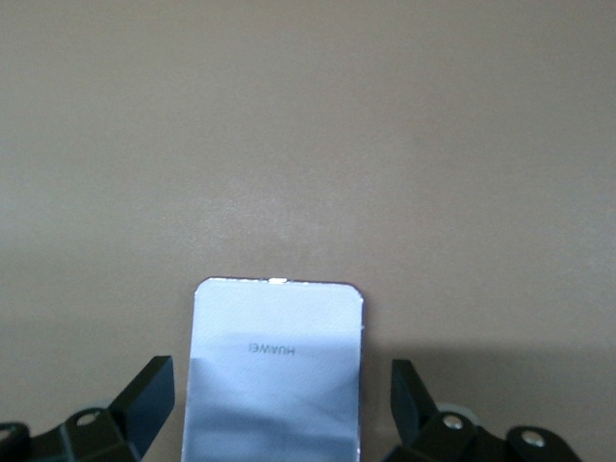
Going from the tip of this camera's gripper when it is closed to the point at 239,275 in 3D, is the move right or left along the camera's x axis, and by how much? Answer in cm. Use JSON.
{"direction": "left", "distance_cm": 2.4}

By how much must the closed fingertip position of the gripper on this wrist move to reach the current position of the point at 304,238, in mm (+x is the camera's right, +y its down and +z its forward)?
(8, -57, 17)

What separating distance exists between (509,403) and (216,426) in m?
0.12

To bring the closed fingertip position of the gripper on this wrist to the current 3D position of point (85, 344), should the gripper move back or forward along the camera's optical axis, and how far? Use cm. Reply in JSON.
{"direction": "forward", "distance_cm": 1.9}

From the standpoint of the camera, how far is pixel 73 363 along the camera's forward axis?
7.15 inches

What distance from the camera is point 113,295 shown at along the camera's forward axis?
185 mm

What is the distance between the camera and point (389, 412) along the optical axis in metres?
0.16

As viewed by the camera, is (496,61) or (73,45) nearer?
(496,61)

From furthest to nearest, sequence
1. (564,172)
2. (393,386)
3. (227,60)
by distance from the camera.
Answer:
(227,60), (564,172), (393,386)

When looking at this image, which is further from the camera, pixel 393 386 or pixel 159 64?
pixel 159 64

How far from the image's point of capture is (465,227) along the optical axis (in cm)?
17.4

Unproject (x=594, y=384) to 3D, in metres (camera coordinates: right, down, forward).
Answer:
(0.121, 0.065, 0.157)

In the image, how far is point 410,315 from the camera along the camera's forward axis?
17.0cm

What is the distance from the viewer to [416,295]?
0.561 feet

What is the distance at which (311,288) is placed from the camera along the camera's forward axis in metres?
0.16

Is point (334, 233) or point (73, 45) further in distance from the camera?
point (73, 45)

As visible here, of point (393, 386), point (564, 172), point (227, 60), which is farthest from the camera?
point (227, 60)

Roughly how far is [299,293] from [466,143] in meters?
0.11

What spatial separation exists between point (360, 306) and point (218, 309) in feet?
0.20

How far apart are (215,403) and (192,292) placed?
0.176 ft

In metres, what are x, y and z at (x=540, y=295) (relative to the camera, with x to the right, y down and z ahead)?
(0.103, 0.028, 0.165)

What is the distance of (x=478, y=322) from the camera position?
0.545 feet

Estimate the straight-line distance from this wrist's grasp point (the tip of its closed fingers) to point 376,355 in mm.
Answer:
41

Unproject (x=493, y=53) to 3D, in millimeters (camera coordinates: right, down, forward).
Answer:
(92, -91, 186)

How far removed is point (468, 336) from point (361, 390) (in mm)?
54

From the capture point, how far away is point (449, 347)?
6.52 inches

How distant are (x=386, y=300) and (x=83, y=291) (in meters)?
0.15
